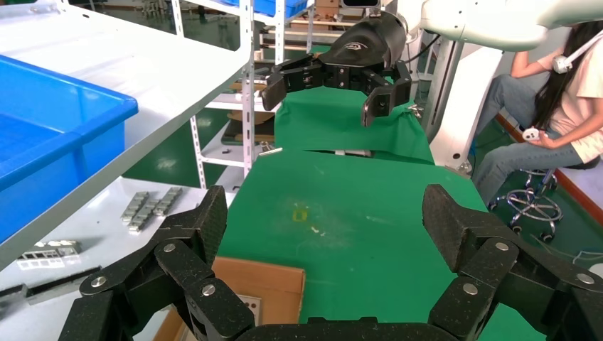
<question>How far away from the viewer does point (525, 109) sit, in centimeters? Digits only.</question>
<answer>177.1</answer>
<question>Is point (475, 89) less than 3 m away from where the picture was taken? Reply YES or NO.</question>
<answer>YES.</answer>
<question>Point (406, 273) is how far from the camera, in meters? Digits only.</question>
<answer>0.569</answer>
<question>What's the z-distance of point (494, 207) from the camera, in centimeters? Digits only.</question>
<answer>209.4</answer>
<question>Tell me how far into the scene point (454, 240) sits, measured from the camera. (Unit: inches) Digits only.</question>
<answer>5.0</answer>
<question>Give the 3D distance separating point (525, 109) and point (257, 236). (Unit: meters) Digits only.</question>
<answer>1.862</answer>
